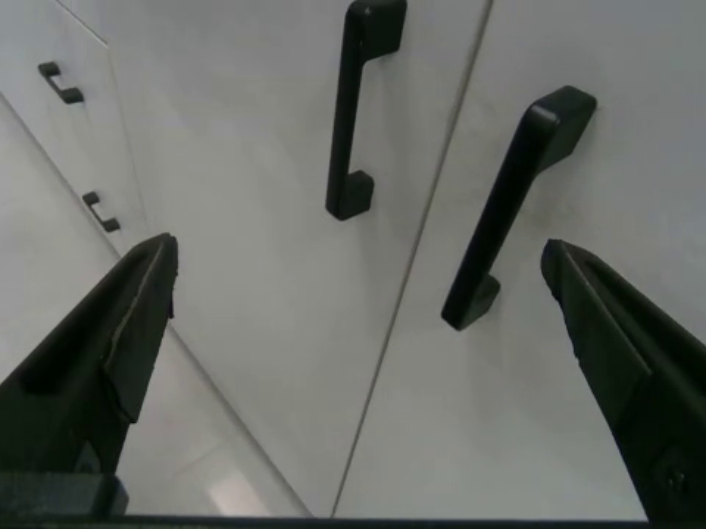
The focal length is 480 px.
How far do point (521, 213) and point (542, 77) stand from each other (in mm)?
48

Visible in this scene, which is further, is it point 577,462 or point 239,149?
point 239,149

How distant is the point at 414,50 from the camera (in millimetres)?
183

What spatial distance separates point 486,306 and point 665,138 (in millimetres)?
88

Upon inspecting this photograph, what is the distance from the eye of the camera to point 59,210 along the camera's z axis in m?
1.069

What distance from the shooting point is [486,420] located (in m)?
0.241

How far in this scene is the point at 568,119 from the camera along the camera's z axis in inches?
5.46

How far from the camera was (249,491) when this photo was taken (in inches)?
27.85

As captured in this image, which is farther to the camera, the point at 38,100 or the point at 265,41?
the point at 38,100

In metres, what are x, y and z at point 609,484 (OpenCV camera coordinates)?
(0.103, 0.089, 0.201)

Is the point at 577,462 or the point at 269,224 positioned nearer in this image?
the point at 577,462

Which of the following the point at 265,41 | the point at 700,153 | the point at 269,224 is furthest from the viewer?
the point at 269,224

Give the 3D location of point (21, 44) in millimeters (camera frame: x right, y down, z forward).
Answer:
(-517, -343, 715)

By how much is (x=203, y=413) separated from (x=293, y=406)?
0.415 meters

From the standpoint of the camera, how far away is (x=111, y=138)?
0.539 meters

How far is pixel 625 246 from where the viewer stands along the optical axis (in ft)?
0.510

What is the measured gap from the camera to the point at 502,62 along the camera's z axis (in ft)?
0.525

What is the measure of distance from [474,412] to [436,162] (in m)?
0.127

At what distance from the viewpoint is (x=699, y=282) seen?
0.143 metres

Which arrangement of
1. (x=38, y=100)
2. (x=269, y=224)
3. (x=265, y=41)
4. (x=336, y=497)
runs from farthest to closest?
(x=38, y=100) → (x=336, y=497) → (x=269, y=224) → (x=265, y=41)

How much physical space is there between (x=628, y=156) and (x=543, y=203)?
0.106 ft

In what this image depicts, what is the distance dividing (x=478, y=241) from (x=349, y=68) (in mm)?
83

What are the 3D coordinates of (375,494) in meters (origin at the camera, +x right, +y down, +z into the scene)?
(0.017, 0.181, 0.379)
